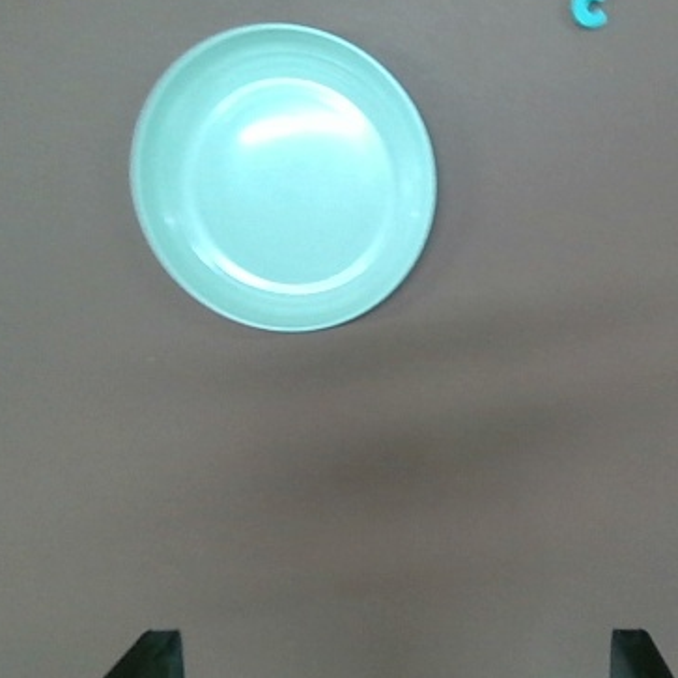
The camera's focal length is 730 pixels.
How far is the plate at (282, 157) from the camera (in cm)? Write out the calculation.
Real size ≈ 19.5 cm
Edges: (283, 25), (283, 329)
Size in the image = 329 - 25 = 304 px
Depth = focal length × real size / size in the image = 730 × 19.5 / 304 = 46.8 cm
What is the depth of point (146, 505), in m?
0.551
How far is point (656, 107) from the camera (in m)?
0.500
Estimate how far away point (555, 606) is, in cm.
59.4
